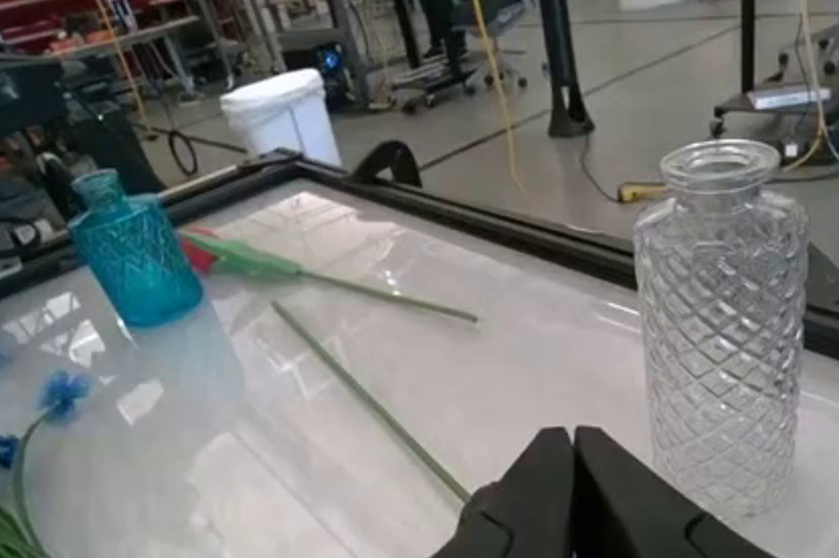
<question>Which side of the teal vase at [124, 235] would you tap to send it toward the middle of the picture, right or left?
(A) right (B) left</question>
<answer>B</answer>
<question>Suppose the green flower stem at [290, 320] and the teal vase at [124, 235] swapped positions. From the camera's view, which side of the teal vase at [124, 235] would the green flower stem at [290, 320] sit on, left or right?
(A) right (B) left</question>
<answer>B</answer>
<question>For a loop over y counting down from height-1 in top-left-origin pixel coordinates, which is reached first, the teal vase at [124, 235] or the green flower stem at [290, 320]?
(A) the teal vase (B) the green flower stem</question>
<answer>B</answer>
